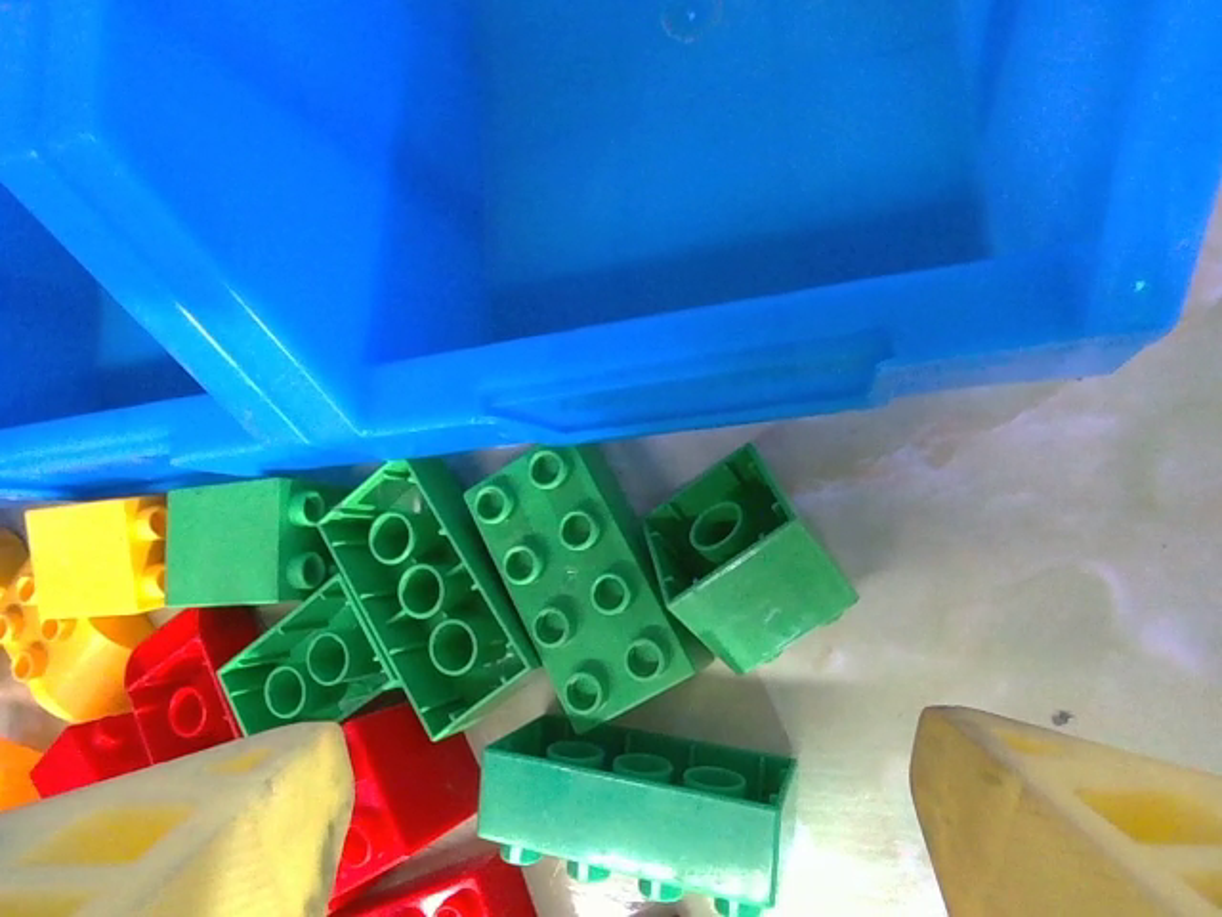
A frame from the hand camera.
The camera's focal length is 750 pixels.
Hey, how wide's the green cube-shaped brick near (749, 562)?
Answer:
0.032 m.
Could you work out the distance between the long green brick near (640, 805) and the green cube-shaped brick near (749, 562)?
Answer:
0.053 m.
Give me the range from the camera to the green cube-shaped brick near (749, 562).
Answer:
0.147 m.
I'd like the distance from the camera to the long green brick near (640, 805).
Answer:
0.147 m.
